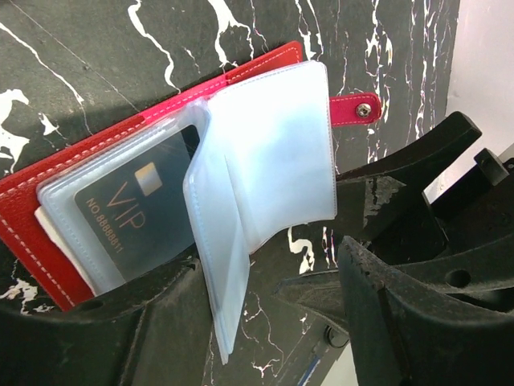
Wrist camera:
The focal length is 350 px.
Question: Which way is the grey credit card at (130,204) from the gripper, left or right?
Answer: Hmm, left.

